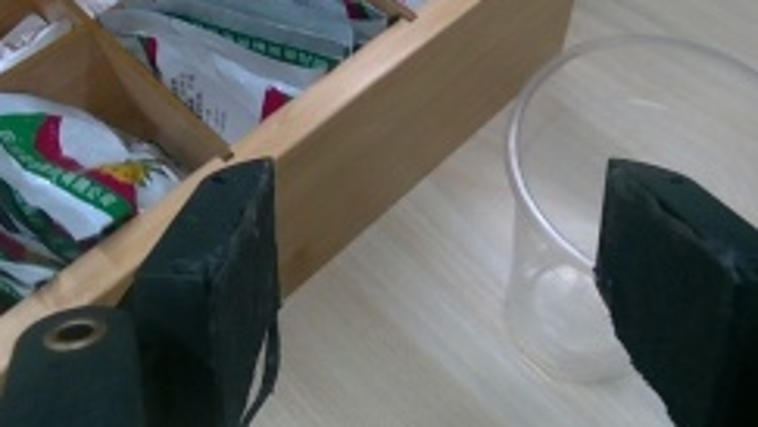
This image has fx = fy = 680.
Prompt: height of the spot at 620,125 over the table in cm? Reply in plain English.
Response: It's 7 centimetres up.

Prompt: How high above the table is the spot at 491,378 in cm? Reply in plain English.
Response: It's 0 centimetres up.

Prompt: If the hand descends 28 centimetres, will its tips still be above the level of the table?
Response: No

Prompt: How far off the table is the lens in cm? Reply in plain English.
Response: It's 22 centimetres up.

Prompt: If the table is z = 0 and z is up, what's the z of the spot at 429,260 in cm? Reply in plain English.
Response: It's 0 centimetres up.

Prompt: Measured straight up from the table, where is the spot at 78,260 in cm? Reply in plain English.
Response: Its height is 7 centimetres.

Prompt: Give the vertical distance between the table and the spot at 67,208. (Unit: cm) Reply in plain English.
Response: Its height is 8 centimetres.

